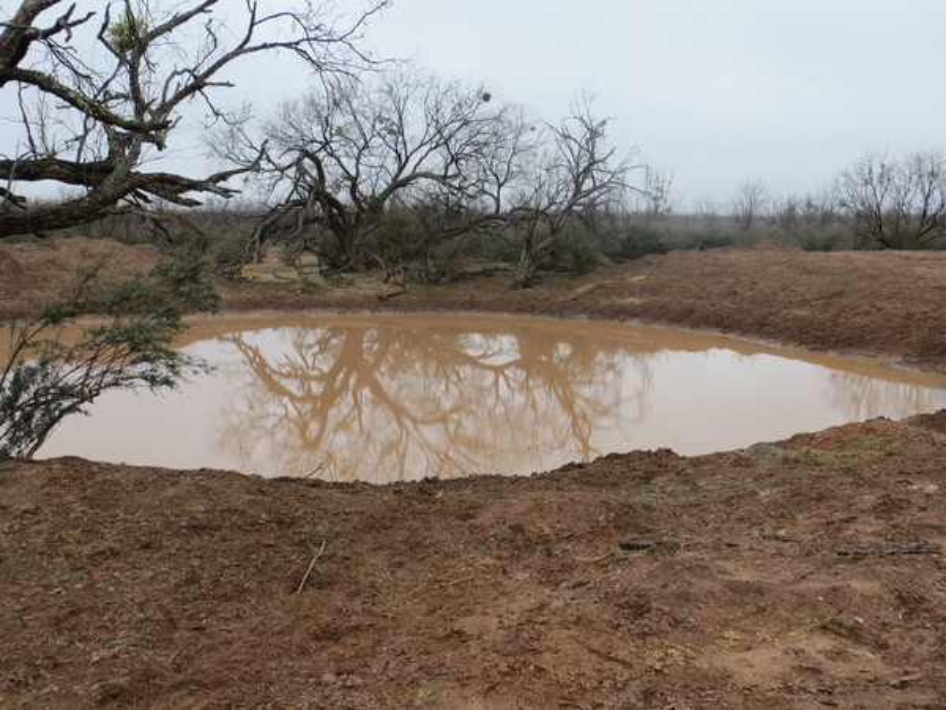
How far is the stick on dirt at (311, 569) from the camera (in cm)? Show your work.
Edges: (325, 539), (296, 593)
Actual size ≈ 33.8 cm
Size in the image = sqrt((325 - 296)^2 + (593 - 539)^2) = 61 px
Focal length ≈ 740 px
Distance = focal length * actual size / size in the image = 740 * 33.8 / 61 = 410.0 cm
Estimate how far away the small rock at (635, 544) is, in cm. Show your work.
Edges: (617, 544), (657, 543)
Actual size ≈ 23.9 cm
Size in the image = sqrt((657 - 617)^2 + (544 - 543)^2) = 40 px
Distance = focal length * actual size / size in the image = 740 * 23.9 / 40 = 442.1 cm
